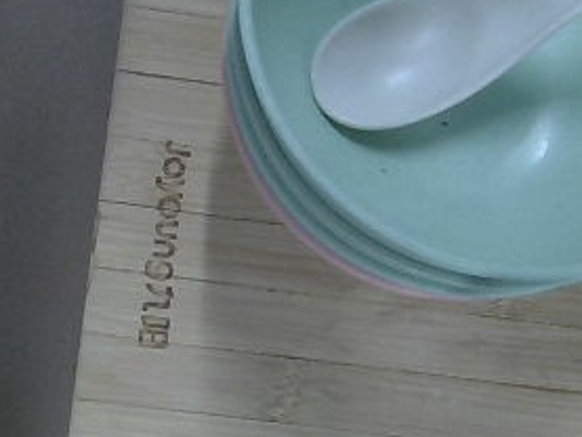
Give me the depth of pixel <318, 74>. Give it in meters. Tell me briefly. Close to 0.279m.
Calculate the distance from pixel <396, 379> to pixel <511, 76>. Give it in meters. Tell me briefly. Approximately 0.110m.
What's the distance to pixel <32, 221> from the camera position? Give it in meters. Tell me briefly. I'd say 0.330m.
